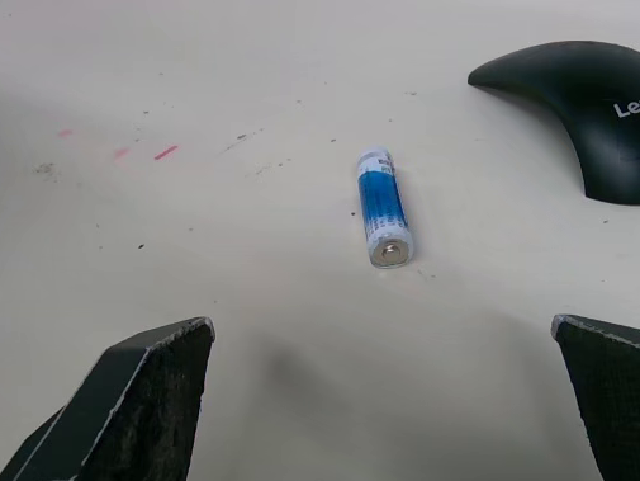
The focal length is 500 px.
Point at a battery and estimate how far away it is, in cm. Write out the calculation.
Pixel: (384, 222)
Opposite edges: (362, 214), (401, 204)
Size in the image = sqrt((401 - 362)^2 + (214 - 204)^2) = 40 px
Real size: about 1.3 cm
Distance from the camera = focal length * real size / size in the image = 500 * 1.3 / 40 = 16.2 cm
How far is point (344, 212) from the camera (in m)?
0.17
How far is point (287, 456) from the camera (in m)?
0.11
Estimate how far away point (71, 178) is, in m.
0.20
